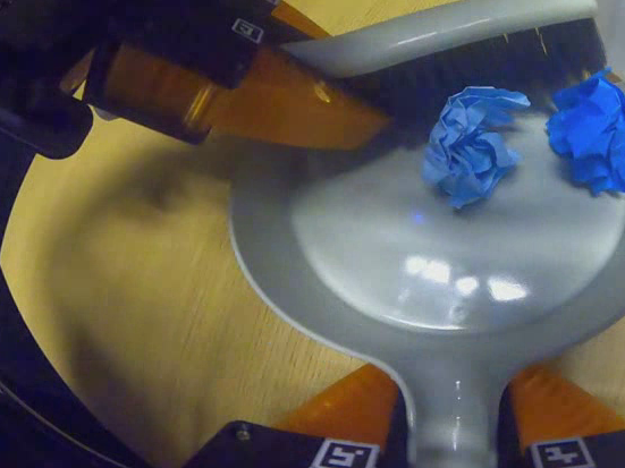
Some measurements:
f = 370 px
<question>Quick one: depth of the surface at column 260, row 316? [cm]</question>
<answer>21.2</answer>
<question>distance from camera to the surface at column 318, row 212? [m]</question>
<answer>0.187</answer>
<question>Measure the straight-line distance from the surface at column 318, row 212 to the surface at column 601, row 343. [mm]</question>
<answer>159</answer>
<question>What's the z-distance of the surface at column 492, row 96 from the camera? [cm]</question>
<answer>14.2</answer>
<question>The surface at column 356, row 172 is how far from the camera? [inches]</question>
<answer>7.3</answer>
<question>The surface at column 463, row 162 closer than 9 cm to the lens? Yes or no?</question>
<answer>No.</answer>
